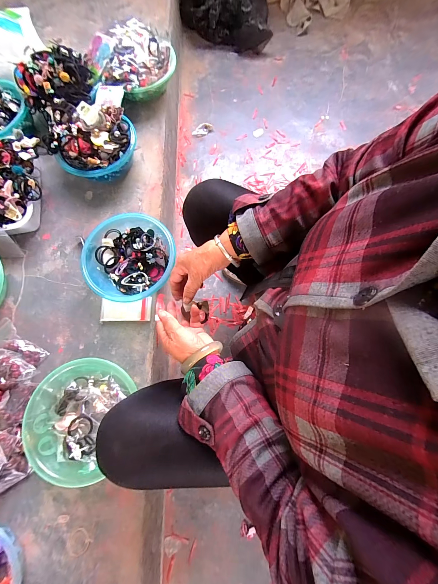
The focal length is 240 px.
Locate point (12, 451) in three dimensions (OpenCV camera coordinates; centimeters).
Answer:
(-43.2, 33.3, 50.9)

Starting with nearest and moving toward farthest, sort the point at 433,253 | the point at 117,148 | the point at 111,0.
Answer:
the point at 433,253, the point at 117,148, the point at 111,0

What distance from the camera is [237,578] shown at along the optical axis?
632mm

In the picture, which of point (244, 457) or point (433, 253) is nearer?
point (433, 253)

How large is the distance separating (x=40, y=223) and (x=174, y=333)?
60.7cm

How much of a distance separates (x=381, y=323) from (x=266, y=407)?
0.649 feet

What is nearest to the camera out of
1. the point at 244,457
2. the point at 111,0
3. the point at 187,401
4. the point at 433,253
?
the point at 433,253

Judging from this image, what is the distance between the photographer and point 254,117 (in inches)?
41.05

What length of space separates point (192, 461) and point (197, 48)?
5.307 ft

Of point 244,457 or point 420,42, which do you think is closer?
point 244,457

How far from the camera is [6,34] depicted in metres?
0.745

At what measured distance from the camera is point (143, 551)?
51.6 cm

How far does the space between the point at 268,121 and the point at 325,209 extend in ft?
2.989

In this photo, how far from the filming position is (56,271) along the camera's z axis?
0.665 metres

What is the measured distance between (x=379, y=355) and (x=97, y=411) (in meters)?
0.561

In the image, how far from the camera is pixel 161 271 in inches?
25.07

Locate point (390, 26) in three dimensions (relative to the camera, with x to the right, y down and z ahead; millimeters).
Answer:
(800, -1242, 1137)

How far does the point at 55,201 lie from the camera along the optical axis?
28.34 inches

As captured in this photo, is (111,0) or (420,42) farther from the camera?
(420,42)

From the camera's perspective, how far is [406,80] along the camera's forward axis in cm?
104.0

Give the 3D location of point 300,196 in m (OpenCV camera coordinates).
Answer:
(0.116, -0.136, 0.347)

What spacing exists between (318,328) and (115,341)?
54.2cm

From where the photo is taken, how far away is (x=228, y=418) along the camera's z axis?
0.304m
